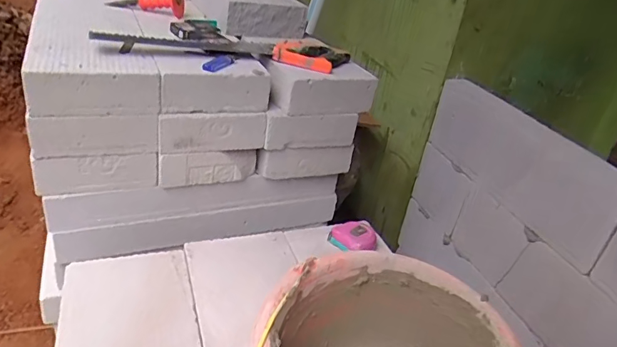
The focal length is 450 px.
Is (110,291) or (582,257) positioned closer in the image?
(110,291)

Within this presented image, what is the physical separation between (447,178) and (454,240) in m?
0.187

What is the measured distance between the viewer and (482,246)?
1241 mm

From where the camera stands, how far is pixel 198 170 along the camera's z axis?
88.5 centimetres

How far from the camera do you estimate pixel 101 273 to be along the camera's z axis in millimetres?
787

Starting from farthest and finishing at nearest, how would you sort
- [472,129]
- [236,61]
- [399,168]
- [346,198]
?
[346,198] > [399,168] > [472,129] > [236,61]

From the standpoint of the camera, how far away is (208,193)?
0.931 meters

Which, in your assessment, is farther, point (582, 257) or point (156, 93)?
point (582, 257)

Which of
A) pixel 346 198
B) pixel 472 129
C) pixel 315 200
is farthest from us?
pixel 346 198

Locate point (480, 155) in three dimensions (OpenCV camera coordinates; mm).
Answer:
(479, -51, 1252)

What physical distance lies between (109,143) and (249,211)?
13.21 inches

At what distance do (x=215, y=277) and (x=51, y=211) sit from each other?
0.318 meters

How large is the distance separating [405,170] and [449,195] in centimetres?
20.6

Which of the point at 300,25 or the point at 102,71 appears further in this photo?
the point at 300,25

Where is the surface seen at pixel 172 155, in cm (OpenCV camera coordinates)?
(-25.7, -3.5, 85.0)

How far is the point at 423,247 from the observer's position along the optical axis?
154.4 cm

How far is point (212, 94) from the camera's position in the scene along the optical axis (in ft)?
2.720

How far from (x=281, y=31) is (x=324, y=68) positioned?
0.810 feet

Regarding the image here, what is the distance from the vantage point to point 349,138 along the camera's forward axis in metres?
0.990

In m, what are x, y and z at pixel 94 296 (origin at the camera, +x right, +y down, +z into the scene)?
(-0.350, 0.202, 0.738)

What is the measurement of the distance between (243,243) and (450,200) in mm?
768

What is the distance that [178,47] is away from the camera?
2.840 feet

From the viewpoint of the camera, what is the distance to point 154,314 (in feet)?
2.376
